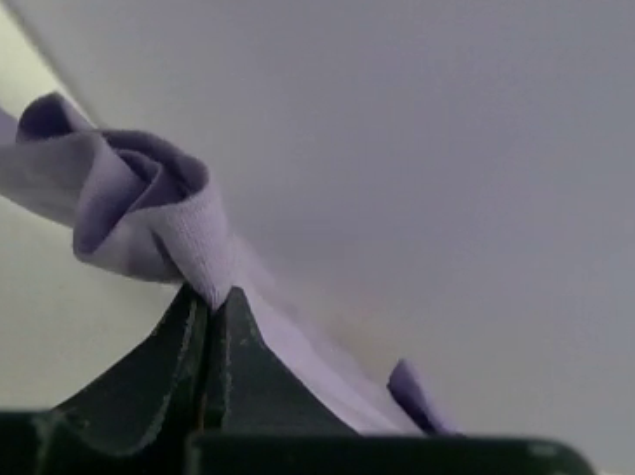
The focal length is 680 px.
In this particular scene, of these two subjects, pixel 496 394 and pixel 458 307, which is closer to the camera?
pixel 458 307

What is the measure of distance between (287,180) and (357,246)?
0.113 metres

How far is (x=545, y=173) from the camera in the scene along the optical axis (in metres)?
0.545

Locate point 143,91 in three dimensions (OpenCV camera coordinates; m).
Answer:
(-0.157, -0.132, 0.600)

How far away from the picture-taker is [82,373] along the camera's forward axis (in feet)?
2.228

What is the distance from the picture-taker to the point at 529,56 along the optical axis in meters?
0.457

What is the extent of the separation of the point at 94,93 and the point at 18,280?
189mm

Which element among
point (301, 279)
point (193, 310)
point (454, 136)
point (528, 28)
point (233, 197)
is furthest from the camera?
point (301, 279)

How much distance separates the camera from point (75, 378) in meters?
0.671

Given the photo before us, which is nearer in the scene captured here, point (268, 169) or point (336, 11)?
point (336, 11)

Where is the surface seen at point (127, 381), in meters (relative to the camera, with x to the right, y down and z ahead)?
(-0.025, 0.019, 0.089)

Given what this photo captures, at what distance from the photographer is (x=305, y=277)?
803mm

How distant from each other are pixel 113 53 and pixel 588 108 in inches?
14.81

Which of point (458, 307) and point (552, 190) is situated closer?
point (552, 190)

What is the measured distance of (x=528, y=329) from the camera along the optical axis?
2.472 ft

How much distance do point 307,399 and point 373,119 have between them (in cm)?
47.9

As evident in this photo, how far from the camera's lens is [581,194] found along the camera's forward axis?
1.808ft

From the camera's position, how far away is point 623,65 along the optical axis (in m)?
0.442

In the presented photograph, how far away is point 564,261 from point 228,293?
55.0cm

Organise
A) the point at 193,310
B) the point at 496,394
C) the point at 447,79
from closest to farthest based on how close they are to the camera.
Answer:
1. the point at 193,310
2. the point at 447,79
3. the point at 496,394

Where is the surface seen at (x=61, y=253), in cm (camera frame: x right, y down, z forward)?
(-24.9, 1.5, 64.2)

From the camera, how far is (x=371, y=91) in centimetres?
52.3

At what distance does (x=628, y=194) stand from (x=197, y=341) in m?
0.499
